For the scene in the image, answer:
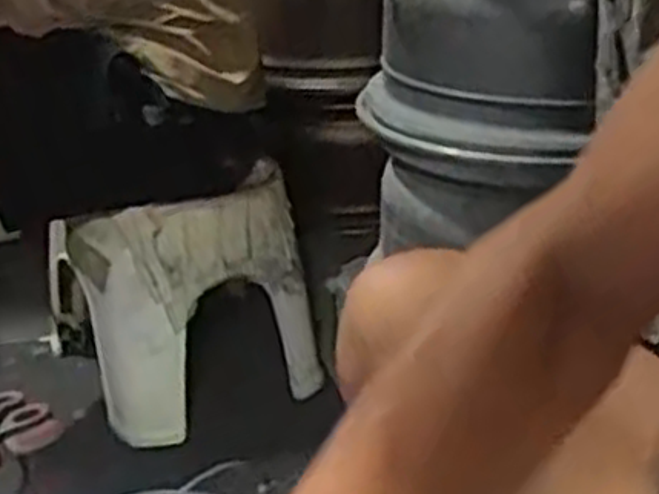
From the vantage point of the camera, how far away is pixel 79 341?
138.5 cm

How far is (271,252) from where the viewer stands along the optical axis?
122.0 cm

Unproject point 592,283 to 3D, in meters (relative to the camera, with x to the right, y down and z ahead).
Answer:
(0.097, 0.013, 0.378)

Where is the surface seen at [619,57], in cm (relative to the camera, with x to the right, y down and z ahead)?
(17.7, -11.6, 62.1)

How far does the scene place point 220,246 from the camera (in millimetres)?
1174

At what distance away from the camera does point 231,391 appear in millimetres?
1216

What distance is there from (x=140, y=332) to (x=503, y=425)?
0.810 metres

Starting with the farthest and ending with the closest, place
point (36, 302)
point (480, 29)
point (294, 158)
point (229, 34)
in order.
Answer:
point (294, 158) > point (36, 302) > point (229, 34) > point (480, 29)

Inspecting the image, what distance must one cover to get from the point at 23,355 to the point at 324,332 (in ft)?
1.368

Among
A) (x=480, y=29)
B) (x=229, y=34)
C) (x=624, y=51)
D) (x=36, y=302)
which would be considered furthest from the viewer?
(x=36, y=302)

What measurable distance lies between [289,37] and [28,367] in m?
0.618

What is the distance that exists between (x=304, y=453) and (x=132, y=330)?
24.1cm

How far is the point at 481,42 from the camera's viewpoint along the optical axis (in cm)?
83.8

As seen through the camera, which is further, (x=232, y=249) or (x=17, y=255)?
(x=17, y=255)

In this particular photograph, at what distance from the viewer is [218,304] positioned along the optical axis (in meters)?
1.187

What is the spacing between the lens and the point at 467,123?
0.854 m

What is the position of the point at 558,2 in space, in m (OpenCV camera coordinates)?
(0.185, -0.198, 0.825)

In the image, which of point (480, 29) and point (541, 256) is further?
point (480, 29)

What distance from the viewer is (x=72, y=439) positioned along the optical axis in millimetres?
1194

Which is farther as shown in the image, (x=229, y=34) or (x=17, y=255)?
(x=17, y=255)

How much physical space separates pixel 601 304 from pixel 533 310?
0.025 m

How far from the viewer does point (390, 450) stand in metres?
0.395

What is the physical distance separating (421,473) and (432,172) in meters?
0.537
